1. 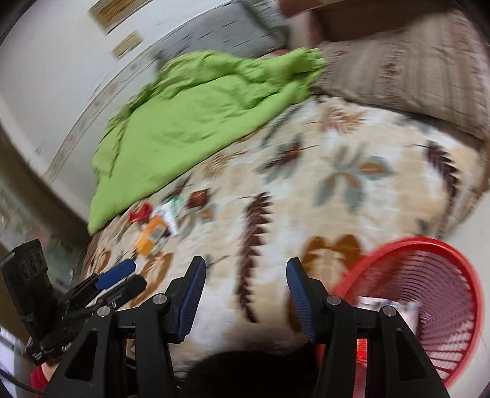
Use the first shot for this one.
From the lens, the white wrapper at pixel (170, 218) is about 469 mm away.
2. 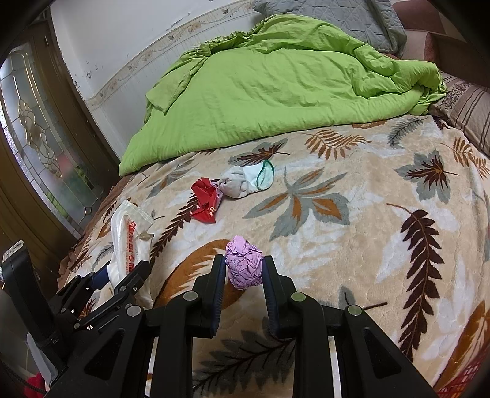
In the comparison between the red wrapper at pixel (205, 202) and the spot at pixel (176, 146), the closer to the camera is the red wrapper at pixel (205, 202).
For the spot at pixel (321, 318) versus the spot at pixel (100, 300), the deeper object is the spot at pixel (100, 300).
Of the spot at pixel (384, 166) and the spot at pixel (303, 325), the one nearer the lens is the spot at pixel (303, 325).
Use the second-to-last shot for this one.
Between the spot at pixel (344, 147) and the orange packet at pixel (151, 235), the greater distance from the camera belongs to the orange packet at pixel (151, 235).
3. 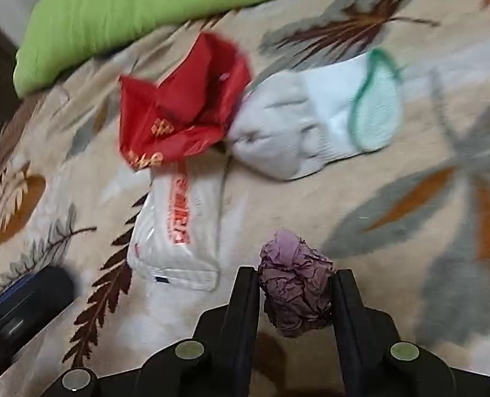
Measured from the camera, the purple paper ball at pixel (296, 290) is 118 mm away.
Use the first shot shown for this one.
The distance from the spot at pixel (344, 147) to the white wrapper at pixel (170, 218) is 431 mm.
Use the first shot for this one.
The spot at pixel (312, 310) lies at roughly 71 mm from the camera.
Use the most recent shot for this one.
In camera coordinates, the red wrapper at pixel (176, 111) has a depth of 193 mm.
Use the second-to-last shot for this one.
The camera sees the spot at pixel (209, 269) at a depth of 234 mm.
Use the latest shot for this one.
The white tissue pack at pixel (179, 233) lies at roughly 196 mm from the camera.
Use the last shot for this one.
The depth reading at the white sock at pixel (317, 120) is 191 mm.
